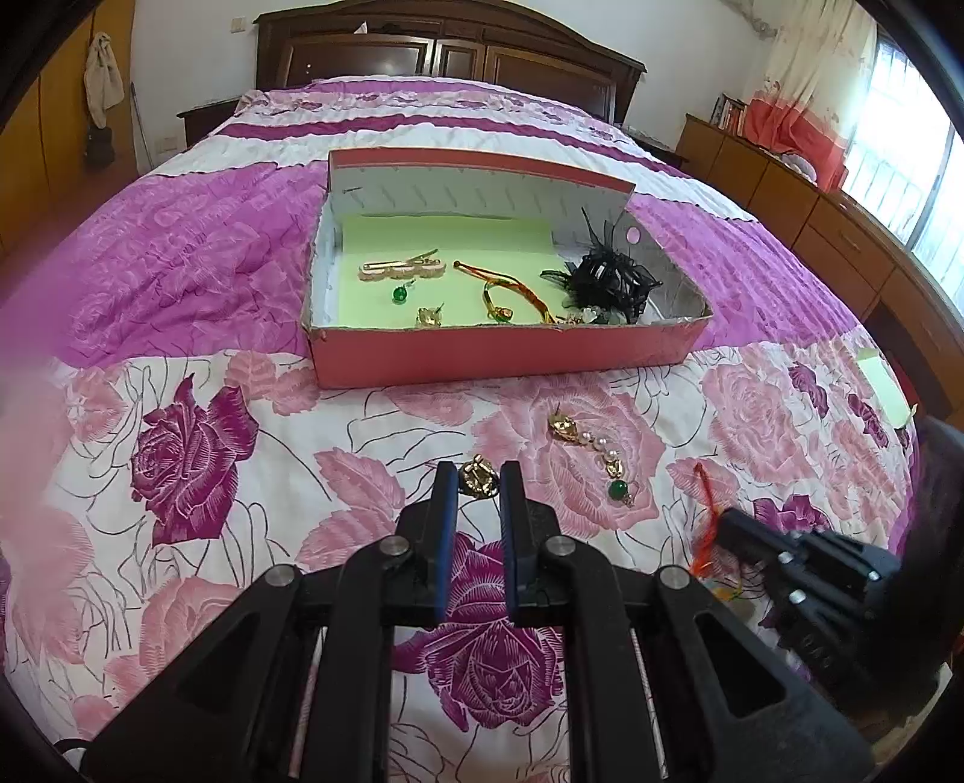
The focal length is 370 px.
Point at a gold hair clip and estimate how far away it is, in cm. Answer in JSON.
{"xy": [423, 265], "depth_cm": 26.7}
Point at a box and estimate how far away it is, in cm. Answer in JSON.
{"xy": [373, 183], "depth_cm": 25.1}
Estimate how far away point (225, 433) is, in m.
0.155
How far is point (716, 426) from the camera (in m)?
0.224
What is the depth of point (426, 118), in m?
0.748
